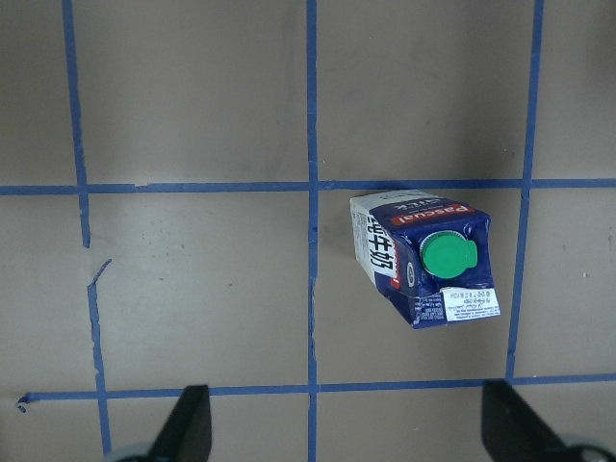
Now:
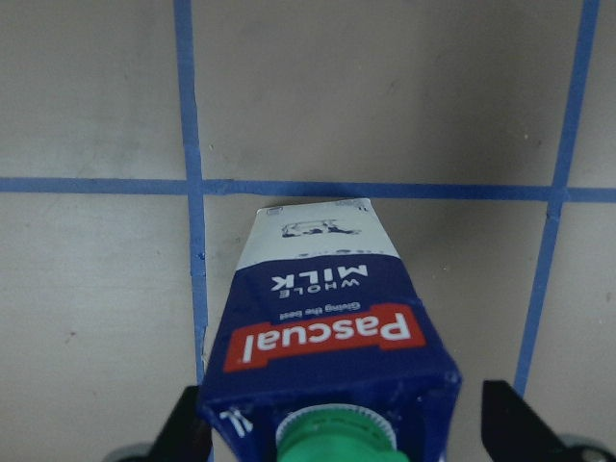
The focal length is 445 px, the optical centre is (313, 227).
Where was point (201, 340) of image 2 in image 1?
[313, 285]
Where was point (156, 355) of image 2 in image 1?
[283, 297]
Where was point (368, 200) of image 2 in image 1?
[417, 189]
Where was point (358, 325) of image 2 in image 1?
[445, 209]
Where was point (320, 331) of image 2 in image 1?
[430, 213]
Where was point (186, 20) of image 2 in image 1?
[313, 91]
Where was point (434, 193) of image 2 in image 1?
[454, 185]
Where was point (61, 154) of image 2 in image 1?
[235, 168]
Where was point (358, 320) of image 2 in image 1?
[445, 208]
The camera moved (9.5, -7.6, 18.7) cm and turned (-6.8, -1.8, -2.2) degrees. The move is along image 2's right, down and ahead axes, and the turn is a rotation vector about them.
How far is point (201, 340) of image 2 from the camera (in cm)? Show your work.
In image 1: (313, 285)
Lens distortion: small
Corrected for the turn = (313, 285) rotated by (6.8, 1.8, 2.2) degrees = (326, 232)
Shift in x = 326 − 201 = 125 px
Pixels from centre = 326 − 313 = 13 px
Depth = (focal length × move right − pixels from centre × move ahead) ÷ shift = (445 × 9.5 − 13 × 18.7) ÷ 125 = (4227.5 − 243.1) ÷ 125 = 3984.4 ÷ 125 = 31.9 cm
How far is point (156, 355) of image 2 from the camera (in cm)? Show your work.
In image 1: (283, 297)
Lens distortion: small
Corrected for the turn = (283, 297) rotated by (6.8, 1.8, 2.2) degrees = (296, 243)
Shift in x = 296 − 156 = 140 px
Pixels from centre = 296 − 313 = -17 px
Depth = (focal length × move right − pixels from centre × move ahead) ÷ shift = (445 × 9.5 − (-17) × 18.7) ÷ 140 = (4227.5 − (-317.9)) ÷ 140 = 4545.4 ÷ 140 = 32.5 cm
